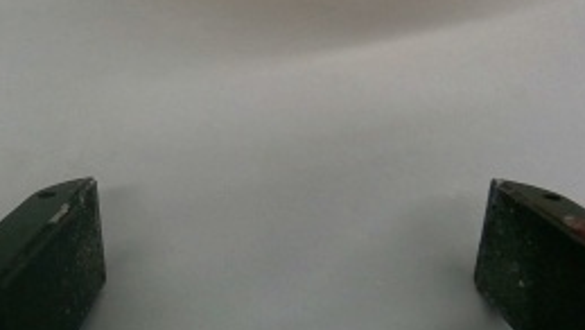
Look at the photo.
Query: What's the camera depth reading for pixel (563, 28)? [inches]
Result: ~5.7in
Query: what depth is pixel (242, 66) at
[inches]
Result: ~5.1in
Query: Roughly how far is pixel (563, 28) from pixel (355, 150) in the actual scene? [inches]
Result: ~2.9in
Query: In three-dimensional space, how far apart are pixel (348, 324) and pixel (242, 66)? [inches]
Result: ~2.7in
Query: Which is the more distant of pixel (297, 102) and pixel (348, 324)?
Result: Pixel (297, 102)
